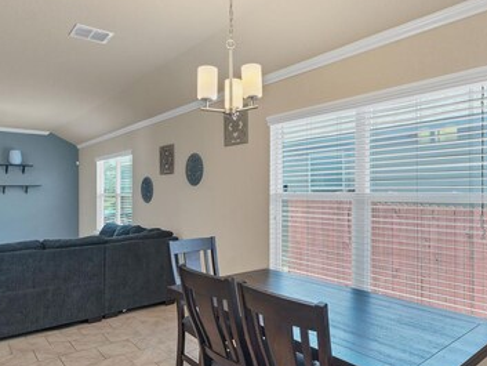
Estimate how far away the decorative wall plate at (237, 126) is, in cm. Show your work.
Endpoints: (239, 111), (239, 145)
Actual size ~ 35.9 cm
Size in pixels = 145 - 111 = 34 px
Focal length ~ 370 px
Depth = focal length * actual size / size in pixels = 370 * 35.9 / 34 = 390.7 cm
